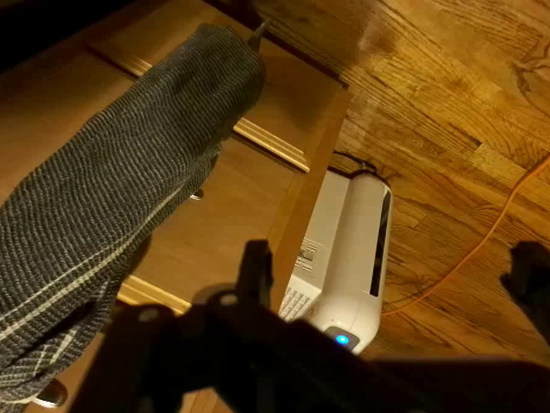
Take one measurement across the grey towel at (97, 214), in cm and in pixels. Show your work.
Actual size ≈ 10.0 cm
Edge pixels: (41, 164), (136, 248)
Apparent size = sqrt((136 - 41)^2 + (248 - 164)^2) = 127 px
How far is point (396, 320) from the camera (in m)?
1.501
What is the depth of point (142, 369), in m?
0.089
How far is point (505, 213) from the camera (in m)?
1.150
